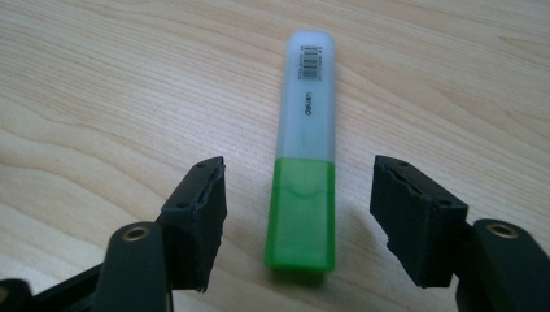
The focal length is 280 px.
width of the green highlighter?
A. 2.3cm B. 1.1cm

A. 2.3cm

Depth of the green highlighter from the viewer?
A. 3.5cm B. 9.8cm C. 5.9cm

B. 9.8cm

